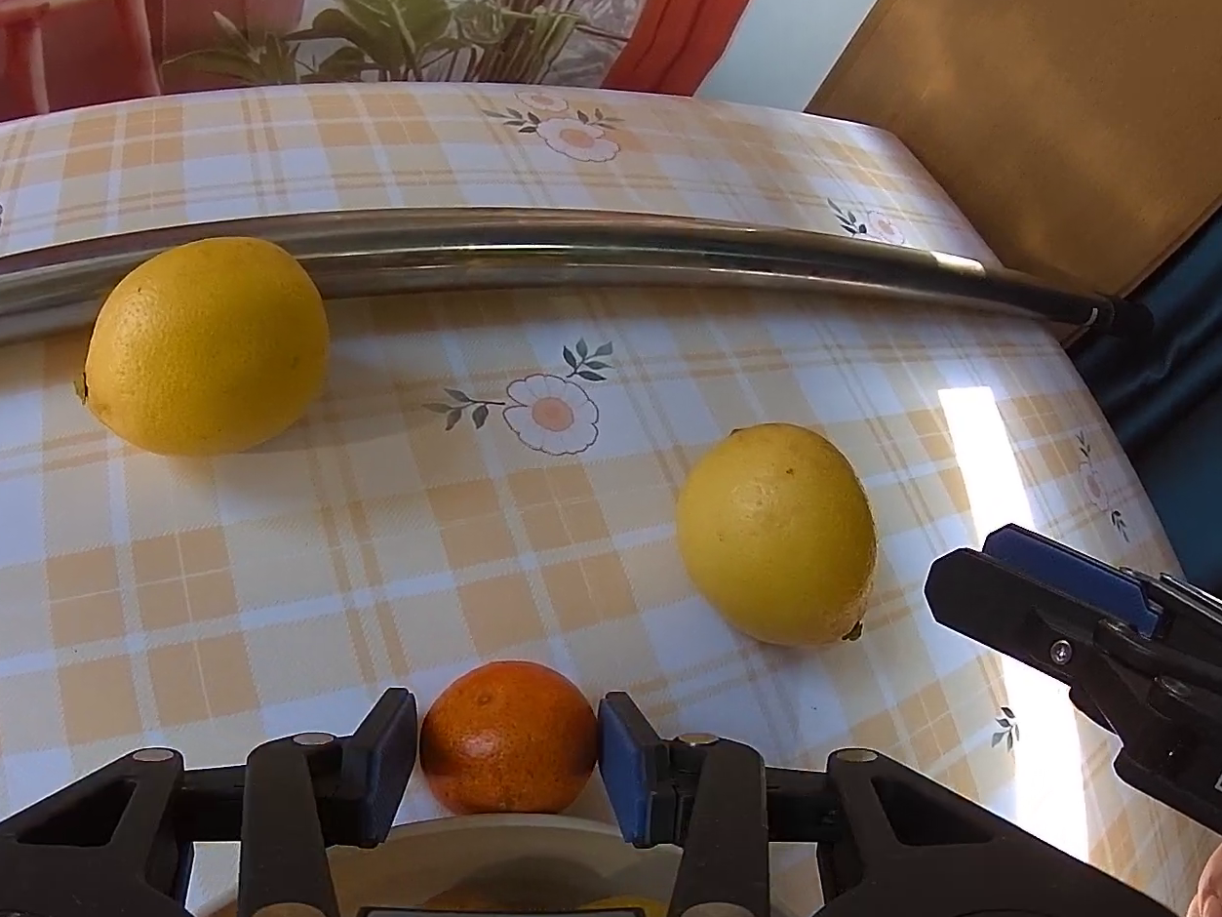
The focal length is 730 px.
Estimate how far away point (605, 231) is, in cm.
23.0
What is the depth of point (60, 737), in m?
0.146
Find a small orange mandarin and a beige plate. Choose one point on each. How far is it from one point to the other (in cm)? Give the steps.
Small orange mandarin: at (507, 738), depth ≈ 13.6 cm
Beige plate: at (497, 836), depth ≈ 13.4 cm
Difference in the image plane ≈ 2.0 cm
Depth difference = 13.6 − 13.4 = 0.2 cm
Total distance = √(difference in the image plane² + depth difference²) = √(2.0² + 0.2²) = 2.0 cm
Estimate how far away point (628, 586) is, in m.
0.205
